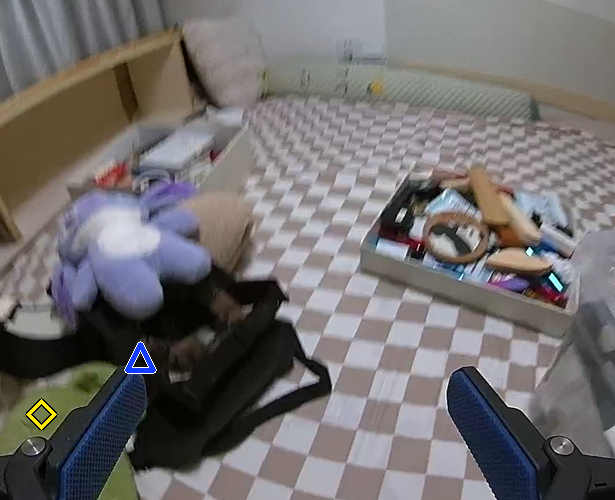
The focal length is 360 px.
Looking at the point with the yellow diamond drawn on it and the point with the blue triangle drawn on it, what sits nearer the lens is the point with the yellow diamond drawn on it.
